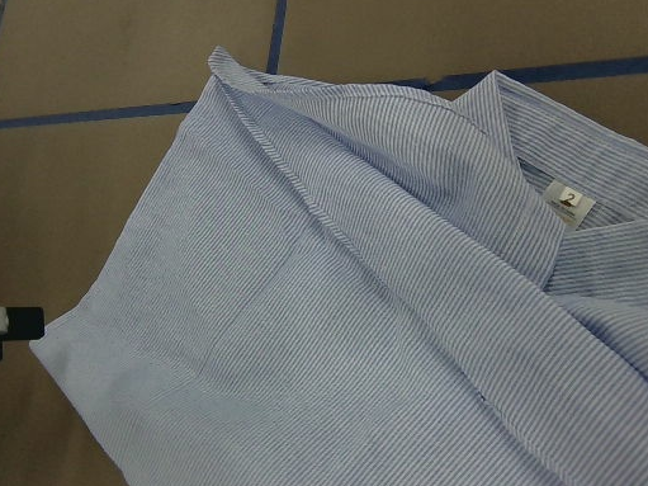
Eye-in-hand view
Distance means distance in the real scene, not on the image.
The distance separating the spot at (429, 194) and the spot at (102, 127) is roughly 0.329 m.
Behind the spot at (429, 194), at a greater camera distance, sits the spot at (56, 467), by 0.128 m.
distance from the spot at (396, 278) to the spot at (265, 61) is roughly 0.208 m
